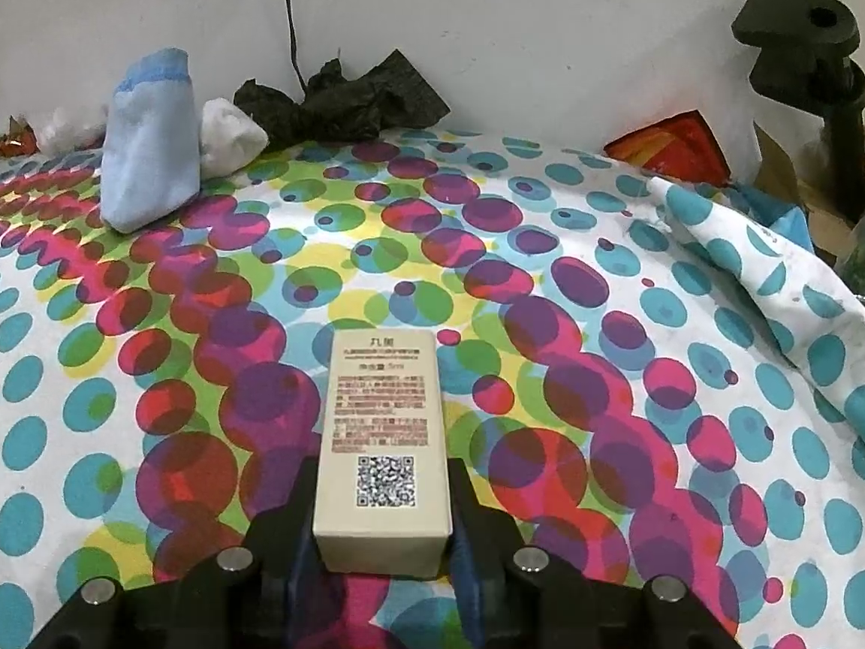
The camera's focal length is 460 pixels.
**Check whether the QR code measures more than 2.9 cm from side to side. True or false?**
false

**checking depth order, the dotted tablecloth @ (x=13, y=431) or the white wad nearer the camera? Answer in a sentence.**
Comparing how far the dotted tablecloth and the white wad are from the camera, the nearer is the dotted tablecloth.

**How far back from the lens is the QR code (cm)? Answer in a sentence.**
Judging by eye, the QR code is 9.9 cm from the camera.

**Give me the range from the camera to the light blue sock. Use cm. Answer in a sentence.**
Judging by eye, the light blue sock is 19.6 cm from the camera.

